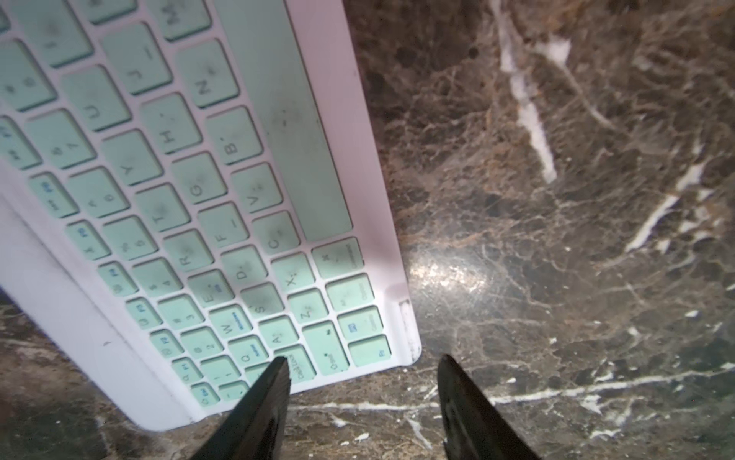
The green keypad at <320, 334> is to the right of the end effector, true? Reply YES or NO. NO
From the tips of the fingers, how far is it to the mint-green keypad at <231, 128> in centimeters? Just the number. 9.1
How much does the wrist need to advance for the fingertips to be even with the green keypad at <320, 334> in centimeters? Just the number. 2.4
